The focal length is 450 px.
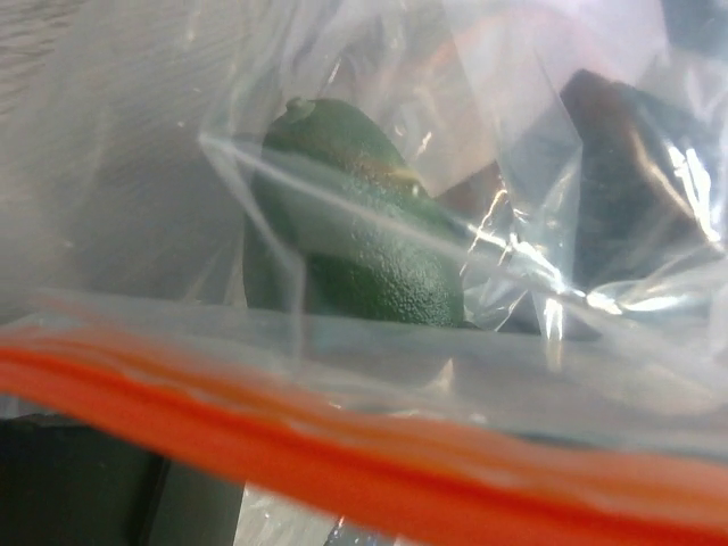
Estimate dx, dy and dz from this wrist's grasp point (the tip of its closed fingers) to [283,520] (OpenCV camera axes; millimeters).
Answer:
(-34, 95, 51)

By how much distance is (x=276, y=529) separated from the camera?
0.197 meters

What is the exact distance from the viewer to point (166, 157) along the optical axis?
0.397 ft

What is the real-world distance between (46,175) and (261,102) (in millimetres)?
74

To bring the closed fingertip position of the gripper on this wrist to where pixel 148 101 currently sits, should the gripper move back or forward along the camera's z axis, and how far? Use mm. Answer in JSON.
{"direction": "back", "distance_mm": 36}

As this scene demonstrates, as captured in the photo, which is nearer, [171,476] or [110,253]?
[171,476]

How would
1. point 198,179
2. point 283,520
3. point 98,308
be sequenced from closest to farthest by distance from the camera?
point 98,308 < point 198,179 < point 283,520

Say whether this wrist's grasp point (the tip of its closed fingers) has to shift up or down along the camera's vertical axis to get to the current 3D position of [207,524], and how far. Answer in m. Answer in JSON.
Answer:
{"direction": "down", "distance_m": 0.034}

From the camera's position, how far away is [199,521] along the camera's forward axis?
0.285ft

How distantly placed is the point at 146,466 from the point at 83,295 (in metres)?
0.060

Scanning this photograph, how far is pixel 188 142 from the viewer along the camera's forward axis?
0.415 feet

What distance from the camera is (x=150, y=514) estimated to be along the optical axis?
0.069 m

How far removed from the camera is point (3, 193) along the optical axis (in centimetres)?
8.9

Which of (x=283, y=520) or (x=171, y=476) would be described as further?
(x=283, y=520)

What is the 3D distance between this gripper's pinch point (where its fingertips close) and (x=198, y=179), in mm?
68

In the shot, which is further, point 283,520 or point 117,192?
point 283,520

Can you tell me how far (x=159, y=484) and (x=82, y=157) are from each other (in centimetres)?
7.6

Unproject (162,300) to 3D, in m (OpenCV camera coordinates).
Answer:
(-0.057, 0.007, 0.126)

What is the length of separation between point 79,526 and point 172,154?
0.313 ft

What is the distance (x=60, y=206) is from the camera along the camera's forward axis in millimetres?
99

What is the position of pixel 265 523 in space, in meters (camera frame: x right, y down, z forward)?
(-0.042, 0.106, 0.188)

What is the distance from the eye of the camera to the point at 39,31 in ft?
0.297

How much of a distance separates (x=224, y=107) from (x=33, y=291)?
0.074 meters

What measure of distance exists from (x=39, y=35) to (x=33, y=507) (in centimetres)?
9.1

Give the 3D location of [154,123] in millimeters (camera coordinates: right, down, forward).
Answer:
(-55, -40, 116)

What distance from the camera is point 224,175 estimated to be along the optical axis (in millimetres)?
140

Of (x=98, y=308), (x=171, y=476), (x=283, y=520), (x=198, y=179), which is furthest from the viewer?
(x=283, y=520)
